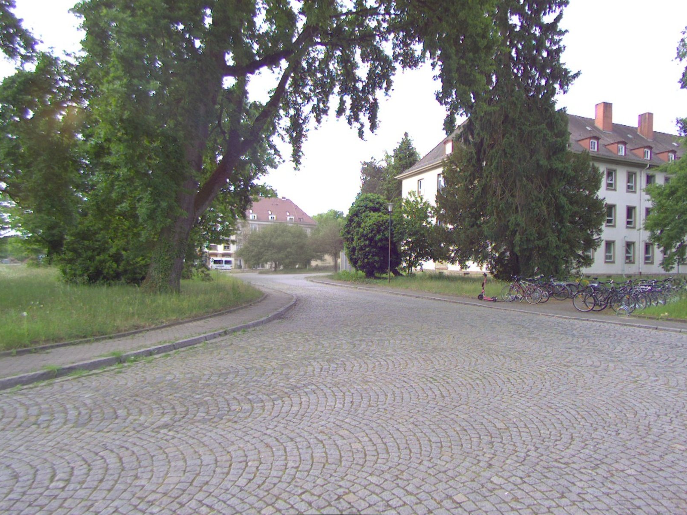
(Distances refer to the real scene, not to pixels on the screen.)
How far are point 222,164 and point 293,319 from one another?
8.33m

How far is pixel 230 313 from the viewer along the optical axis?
39.4 ft

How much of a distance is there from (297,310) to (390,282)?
15.0 m

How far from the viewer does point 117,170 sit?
27.3 ft

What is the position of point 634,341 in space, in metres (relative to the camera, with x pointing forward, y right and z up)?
(8.32, 5.68, -1.58)

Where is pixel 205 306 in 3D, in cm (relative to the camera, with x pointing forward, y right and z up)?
(1201, -393, -135)

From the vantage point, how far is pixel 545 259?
2323 centimetres

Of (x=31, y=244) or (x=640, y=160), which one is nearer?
(x=31, y=244)

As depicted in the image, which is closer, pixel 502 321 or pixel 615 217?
pixel 502 321

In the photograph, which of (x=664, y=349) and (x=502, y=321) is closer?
(x=664, y=349)

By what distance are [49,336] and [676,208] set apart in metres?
35.4

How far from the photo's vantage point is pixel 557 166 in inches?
876

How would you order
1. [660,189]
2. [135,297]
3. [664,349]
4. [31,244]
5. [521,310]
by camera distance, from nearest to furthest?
1. [664,349]
2. [135,297]
3. [521,310]
4. [660,189]
5. [31,244]

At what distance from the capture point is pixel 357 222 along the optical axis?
33.2 m

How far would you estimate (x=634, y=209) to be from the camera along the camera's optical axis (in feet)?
146

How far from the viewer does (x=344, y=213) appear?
3439 cm

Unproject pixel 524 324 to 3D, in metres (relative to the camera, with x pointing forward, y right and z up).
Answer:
(10.46, 4.44, -1.59)

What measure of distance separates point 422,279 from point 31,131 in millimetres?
21301

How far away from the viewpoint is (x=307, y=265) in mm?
68044

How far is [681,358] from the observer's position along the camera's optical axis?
6.86 meters

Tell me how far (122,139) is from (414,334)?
684 cm

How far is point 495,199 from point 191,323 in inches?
763

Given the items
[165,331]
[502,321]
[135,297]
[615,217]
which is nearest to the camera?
[165,331]
